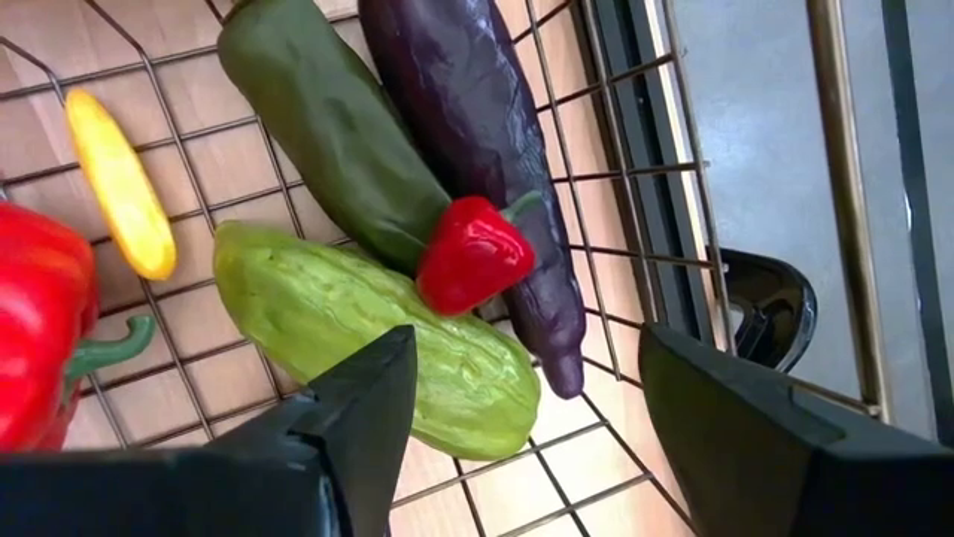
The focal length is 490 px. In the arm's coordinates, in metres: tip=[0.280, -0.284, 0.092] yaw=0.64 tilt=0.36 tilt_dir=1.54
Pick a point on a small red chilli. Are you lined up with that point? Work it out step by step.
Small red chilli: at (476, 249)
Spot straight below the gripper: (472, 314)
Gap right in the image ≈ -0.002 m
Gap up in the image ≈ 0.022 m
Image right, in the arm's axes = (cos(yaw), sin(yaw)) = (cos(0.64), sin(0.64)) = (0.802, 0.597)
Image up, in the arm's axes = (-sin(yaw), cos(yaw)) = (-0.597, 0.802)
Move = gap right * image right + gap up * image up = -0.002 * (0.802, 0.597) + 0.022 * (-0.597, 0.802) = (-0.015, 0.016) m
Target = tip + move = (0.280, -0.284) + (-0.015, 0.016) = (0.265, -0.268) m
Length of the move = sqrt((-0.015)^2 + 0.016^2) = 0.022 m
Lined up (within 0.02 m)? 0.022 >= 0.02, so no
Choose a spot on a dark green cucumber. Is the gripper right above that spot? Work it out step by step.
Dark green cucumber: at (331, 127)
Spot straight below the gripper: (472, 314)
Gap right in the image ≈ -0.044 m
Gap up in the image ≈ 0.059 m
Image right, in the arm's axes = (cos(yaw), sin(yaw)) = (cos(0.64), sin(0.64)) = (0.802, 0.597)
Image up, in the arm's axes = (-sin(yaw), cos(yaw)) = (-0.597, 0.802)
Move = gap right * image right + gap up * image up = -0.044 * (0.802, 0.597) + 0.059 * (-0.597, 0.802) = (-0.071, 0.021) m
Target = tip + move = (0.280, -0.284) + (-0.071, 0.021) = (0.209, -0.263) m
Length of the move = sqrt((-0.071)^2 + 0.021^2) = 0.074 m
Lined up (within 0.02 m)? 0.074 >= 0.02, so no
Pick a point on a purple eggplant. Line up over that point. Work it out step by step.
Purple eggplant: at (470, 149)
Spot straight below the gripper: (472, 314)
Gap right in the image ≈ -0.001 m
Gap up in the image ≈ 0.053 m
Image right, in the arm's axes = (cos(yaw), sin(yaw)) = (cos(0.64), sin(0.64)) = (0.802, 0.597)
Image up, in the arm's axes = (-sin(yaw), cos(yaw)) = (-0.597, 0.802)
Move = gap right * image right + gap up * image up = -0.001 * (0.802, 0.597) + 0.053 * (-0.597, 0.802) = (-0.032, 0.042) m
Target = tip + move = (0.280, -0.284) + (-0.032, 0.042) = (0.248, -0.242) m
Length of the move = sqrt((-0.032)^2 + 0.042^2) = 0.053 m
Already lined up (within 0.02 m)? 0.053 >= 0.02, so no
